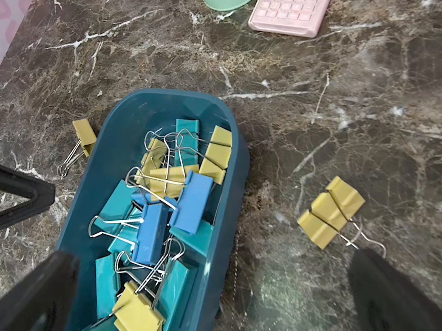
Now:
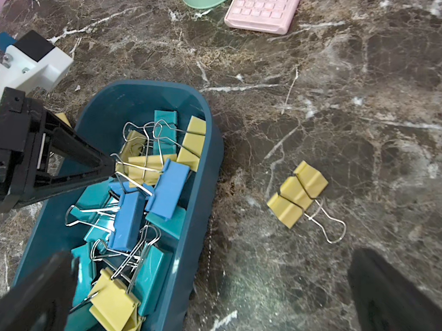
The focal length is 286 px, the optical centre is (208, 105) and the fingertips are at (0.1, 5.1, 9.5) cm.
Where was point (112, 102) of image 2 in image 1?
[133, 110]
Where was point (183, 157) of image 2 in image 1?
[206, 168]
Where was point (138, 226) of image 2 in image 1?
[162, 239]
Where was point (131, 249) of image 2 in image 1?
[155, 263]
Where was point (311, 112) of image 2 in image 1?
[345, 122]
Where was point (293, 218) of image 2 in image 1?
[327, 238]
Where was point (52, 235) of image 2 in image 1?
[77, 244]
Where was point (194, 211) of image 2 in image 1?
[221, 228]
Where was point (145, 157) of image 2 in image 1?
[167, 168]
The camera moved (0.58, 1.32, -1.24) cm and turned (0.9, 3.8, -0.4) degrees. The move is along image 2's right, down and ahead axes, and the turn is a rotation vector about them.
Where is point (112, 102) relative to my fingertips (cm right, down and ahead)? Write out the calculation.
Match in image 1: (133, 110)
Lens distortion: small
Corrected for the turn = (133, 110) rotated by (-0.9, -3.8, 0.4) degrees = (112, 114)
Shift in y = 114 - 102 = 12 px
Pixels from centre = 114 - 105 = 9 px
Depth = (focal length * move down - pixels from centre * move ahead) / shift = (286 * 1.32 - 9 * (-1.24)) / 12 = (377.52 - (-11.16)) / 12 = 388.68 / 12 = 32.4 cm
Right of the camera = (x - centre x) * depth / focal length = (112 - 208) * 32.4 / 286 = -10.9 cm
Down from the camera = (y - centre y) * depth / focal length = (102 - 105) * 32.4 / 286 = -0.3 cm
Offset = (right, down, depth) - fingertips = (-10.9, -0.3, 32.4) - (0.1, 5.1, 9.5) = (-11.0, -5.4, 22.9) cm
Between the fingers? no
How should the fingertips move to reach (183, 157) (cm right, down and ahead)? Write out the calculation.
Match in image 1: (206, 168)
Lens distortion: small
Corrected for the turn = (206, 168) rotated by (-0.9, -3.8, 0.4) degrees = (186, 173)
Shift in y = 173 - 157 = 16 px
Pixels from centre = 173 - 105 = 68 px
Depth = (focal length * move down - pixels from centre * move ahead) / shift = (286 * 1.32 - 68 * (-1.24)) / 16 = (377.52 - (-84.32)) / 16 = 461.84 / 16 = 28.9 cm
Right of the camera: about -2.5 cm
Down from the camera: about 4.9 cm
Offset = (right, down, depth) - fingertips = (-2.5, 4.9, 28.9) - (0.1, 5.1, 9.5) = (-2.6, -0.2, 19.4) cm
Between the fingers? no
